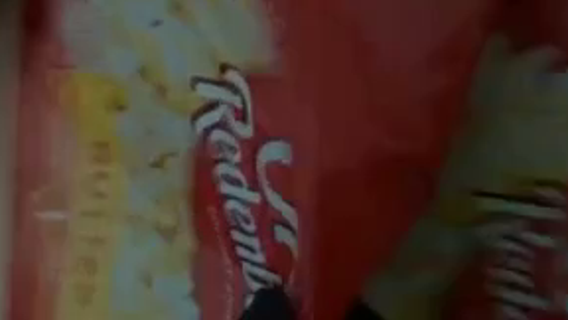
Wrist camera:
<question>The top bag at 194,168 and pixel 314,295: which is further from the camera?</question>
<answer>top bag at 194,168</answer>
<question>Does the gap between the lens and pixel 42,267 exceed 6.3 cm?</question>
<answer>yes</answer>
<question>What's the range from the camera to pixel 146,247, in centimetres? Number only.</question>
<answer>14.6</answer>
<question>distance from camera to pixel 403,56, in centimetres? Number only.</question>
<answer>9.9</answer>
